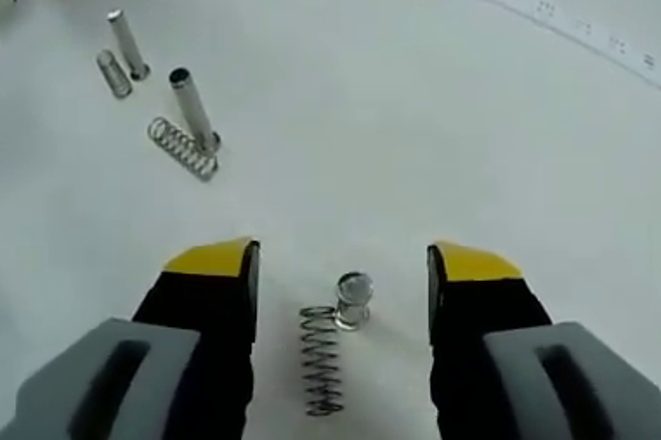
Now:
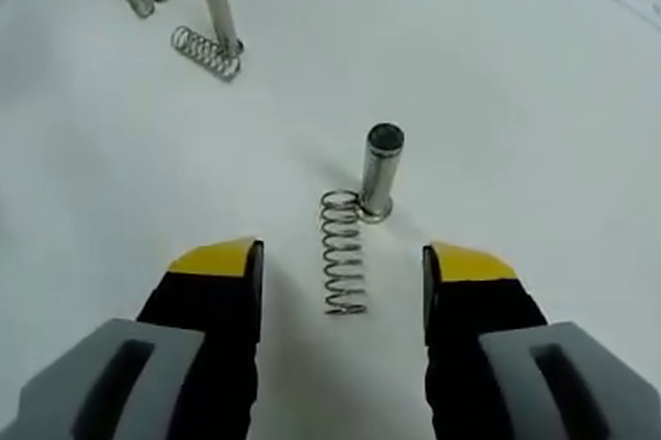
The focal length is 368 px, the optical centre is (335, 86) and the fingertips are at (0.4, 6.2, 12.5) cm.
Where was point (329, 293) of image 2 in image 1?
[308, 398]
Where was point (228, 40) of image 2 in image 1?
[204, 137]
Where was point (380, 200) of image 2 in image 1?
[357, 311]
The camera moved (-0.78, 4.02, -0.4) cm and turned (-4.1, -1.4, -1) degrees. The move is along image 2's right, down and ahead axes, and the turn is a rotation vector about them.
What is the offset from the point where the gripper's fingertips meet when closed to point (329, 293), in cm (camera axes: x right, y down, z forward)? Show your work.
Match in image 1: (308, 398)
Lens distortion: too large to triangulate
Depth ≈ 13.1 cm
Right of the camera ≈ -0.2 cm
Down from the camera ≈ 8.3 cm
Offset = (right, down, depth) - fingertips = (-0.2, 8.3, 13.1) - (0.4, 6.2, 12.5) = (-0.6, 2.1, 0.6) cm
Between the fingers? no
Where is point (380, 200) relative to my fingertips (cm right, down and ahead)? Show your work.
Match in image 1: (357, 311)
Lens distortion: too large to triangulate
Depth ≈ 14.1 cm
Right of the camera ≈ 1.8 cm
Down from the camera ≈ 4.5 cm
Offset = (right, down, depth) - fingertips = (1.8, 4.5, 14.1) - (0.4, 6.2, 12.5) = (1.4, -1.7, 1.6) cm
Between the fingers? no
